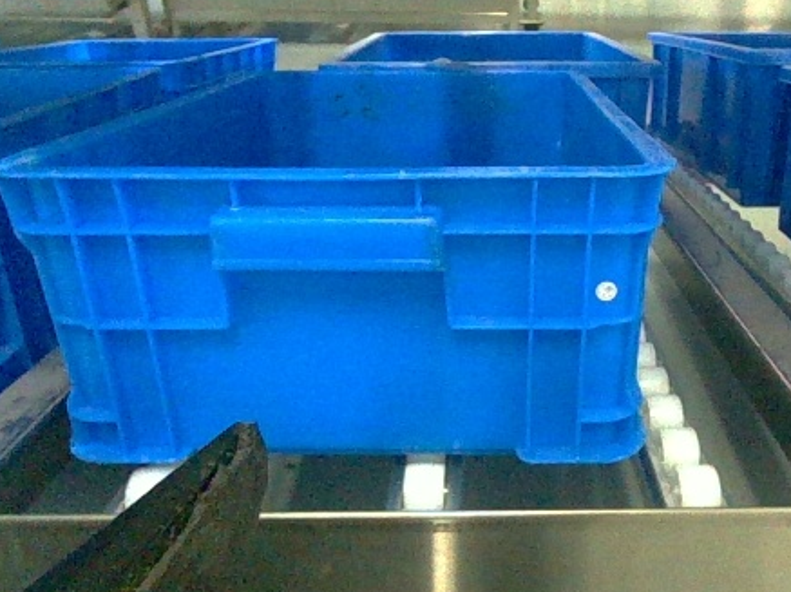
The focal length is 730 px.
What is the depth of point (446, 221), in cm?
33.2
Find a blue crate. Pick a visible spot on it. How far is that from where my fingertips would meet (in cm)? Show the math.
Where the fingertips would meet: pixel (553, 450), depth ≈ 10.1 cm
Blue crate: pixel (332, 254), depth ≈ 32.5 cm
Ahead = object depth - fingertip depth = 32.5 - 10.1 = 22.4 cm
Right of the fingertips ≈ -7.9 cm
Down from the fingertips ≈ -3.7 cm
Distance = √(ahead² + right² + down²) = √(22.4² + (-7.9)² + (-3.7)²) = 24.0 cm
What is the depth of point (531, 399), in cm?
37.0
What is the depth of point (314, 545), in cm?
33.2
